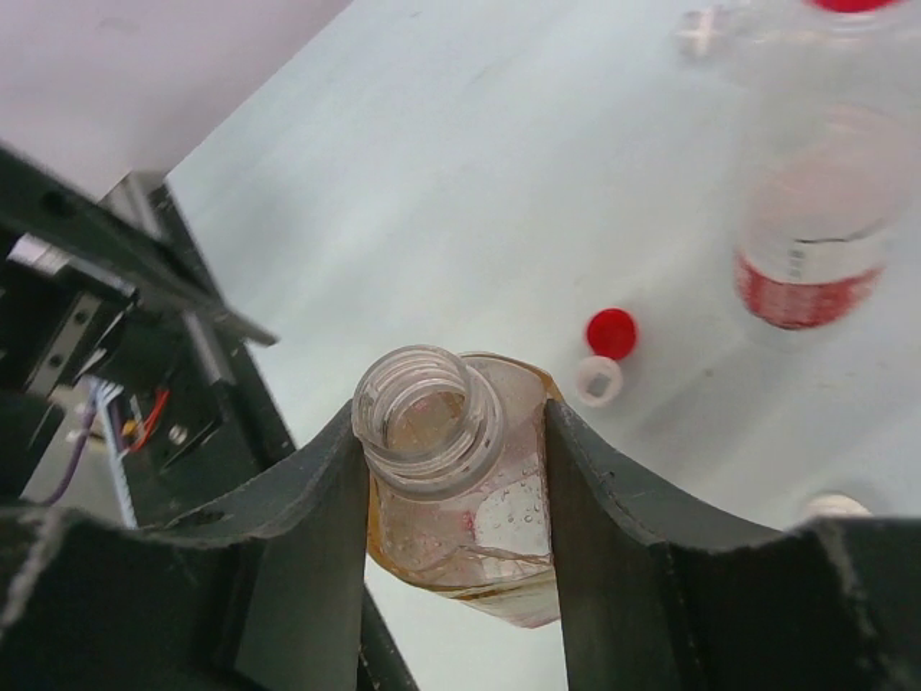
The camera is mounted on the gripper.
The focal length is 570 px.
is the labelled bottle at (449, 425) more than 1.6 cm across
Return a boolean. true
Toward the red cap at (612, 327), how far does the white cap at (599, 377) need to go in each camera direction: left/right, up/down, forward/back? I need it in centimetres. Roughly is fine. right by 1; up by 3; forward by 0
Would the red cap at (612, 327) be narrow enough for fingers opened to 6.7 cm? Return a boolean. true
Horizontally in the photo, is the path from the labelled bottle at (449, 425) to the red cap at (612, 327) to the right or to the left? right
The labelled bottle at (449, 425) is the target. Does the red cap at (612, 327) need to go farther from the camera or closer to it to reach it? Answer with one word. closer
Is the white cap at (599, 377) narrow enough to fit between fingers that open to 4 cm? Return a boolean. true
